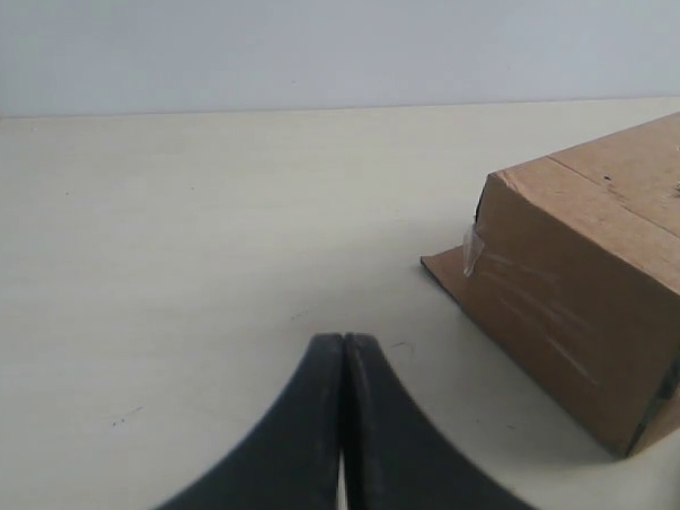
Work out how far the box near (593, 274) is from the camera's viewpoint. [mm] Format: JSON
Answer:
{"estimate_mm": 266}
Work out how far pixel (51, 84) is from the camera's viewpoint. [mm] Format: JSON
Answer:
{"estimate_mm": 587}
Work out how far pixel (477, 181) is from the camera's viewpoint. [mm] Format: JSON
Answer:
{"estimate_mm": 505}
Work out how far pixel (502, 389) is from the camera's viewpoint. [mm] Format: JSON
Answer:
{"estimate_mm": 320}
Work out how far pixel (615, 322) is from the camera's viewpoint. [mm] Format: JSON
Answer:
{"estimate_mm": 263}
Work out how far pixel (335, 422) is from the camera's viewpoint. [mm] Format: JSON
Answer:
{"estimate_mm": 85}
